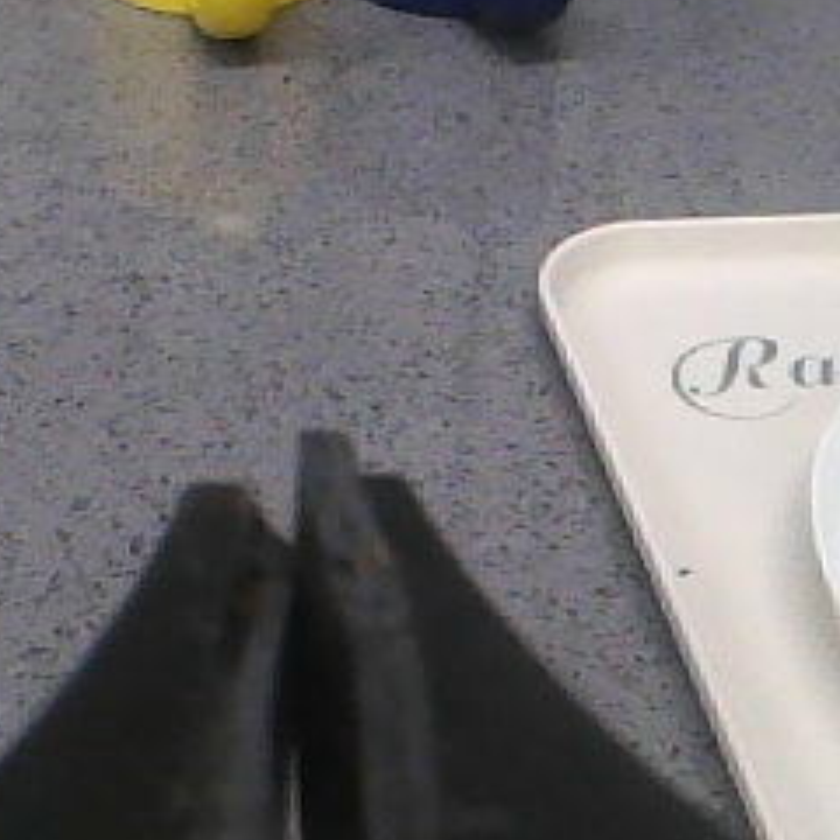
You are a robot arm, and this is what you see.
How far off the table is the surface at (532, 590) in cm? 0.0 cm
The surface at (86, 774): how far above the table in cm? 18.5 cm
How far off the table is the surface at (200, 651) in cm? 18.1 cm
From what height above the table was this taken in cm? 25.0 cm
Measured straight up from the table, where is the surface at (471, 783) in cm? 18.8 cm
